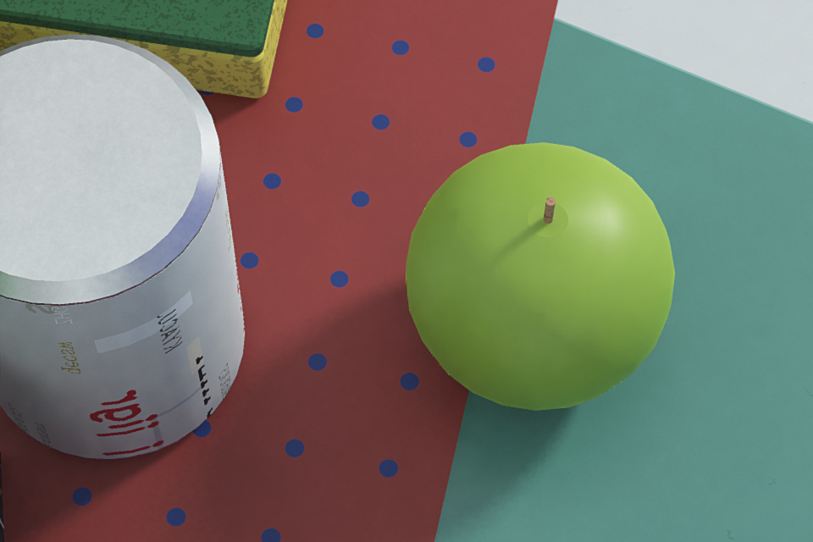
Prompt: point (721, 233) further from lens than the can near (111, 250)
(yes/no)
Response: yes

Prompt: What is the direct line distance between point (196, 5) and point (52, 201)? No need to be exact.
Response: about 5 inches

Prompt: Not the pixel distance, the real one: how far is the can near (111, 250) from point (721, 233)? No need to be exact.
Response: about 8 inches

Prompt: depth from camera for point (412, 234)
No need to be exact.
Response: about 23 inches

